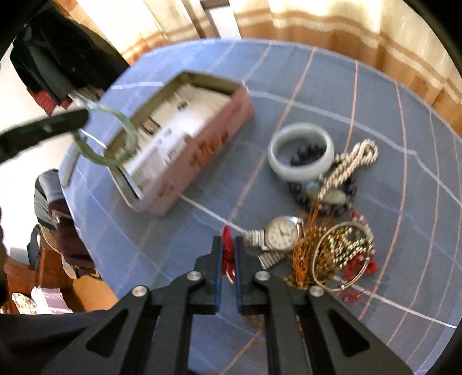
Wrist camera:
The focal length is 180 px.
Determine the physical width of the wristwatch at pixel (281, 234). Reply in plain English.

Somewhere near 1.2 inches.

